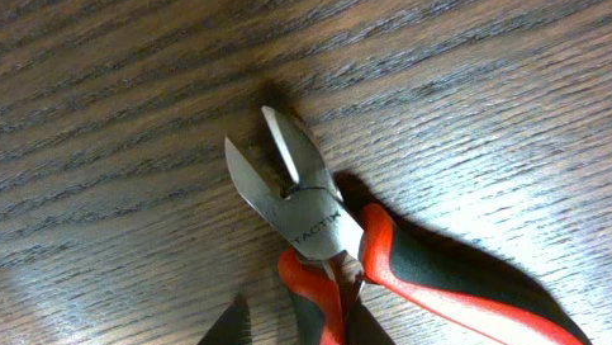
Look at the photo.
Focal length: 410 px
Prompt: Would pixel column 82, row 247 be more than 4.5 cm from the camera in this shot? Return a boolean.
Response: True

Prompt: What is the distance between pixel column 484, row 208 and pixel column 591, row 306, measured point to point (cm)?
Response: 4.0

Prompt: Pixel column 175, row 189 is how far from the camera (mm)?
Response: 81

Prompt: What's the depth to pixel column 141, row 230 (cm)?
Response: 8.5

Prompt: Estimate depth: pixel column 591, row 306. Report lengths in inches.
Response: 3.8

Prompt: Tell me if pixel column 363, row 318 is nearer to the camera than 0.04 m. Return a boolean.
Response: False

